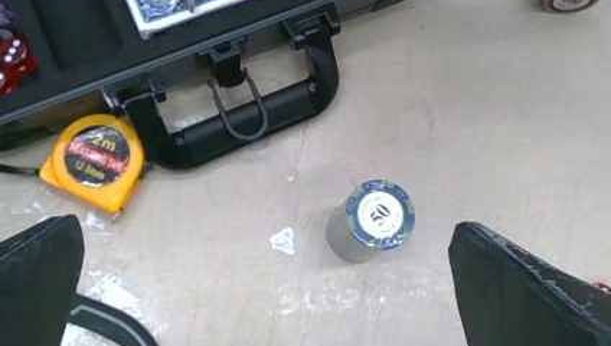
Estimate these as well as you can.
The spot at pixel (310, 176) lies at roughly 42.3 centimeters from the camera.
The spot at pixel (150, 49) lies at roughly 37.4 centimeters from the camera.
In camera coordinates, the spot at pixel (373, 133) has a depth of 43.6 centimeters.
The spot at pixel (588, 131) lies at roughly 45.8 centimeters from the camera.
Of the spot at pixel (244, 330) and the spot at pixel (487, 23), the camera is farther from the spot at pixel (487, 23).
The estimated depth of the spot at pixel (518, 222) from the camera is 43.3 centimeters.
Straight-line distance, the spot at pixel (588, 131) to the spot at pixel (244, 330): 28.5 centimeters.
